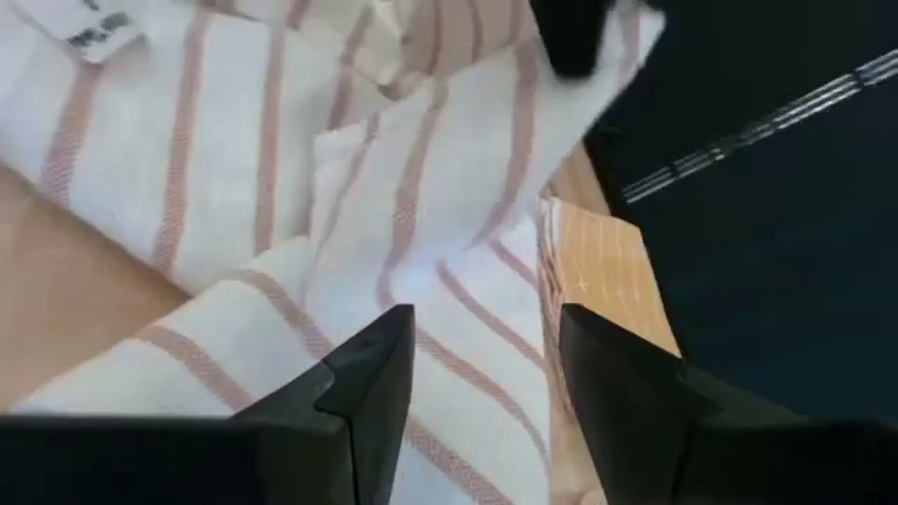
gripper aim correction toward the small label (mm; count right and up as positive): [-139, 77]
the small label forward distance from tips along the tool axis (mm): 84
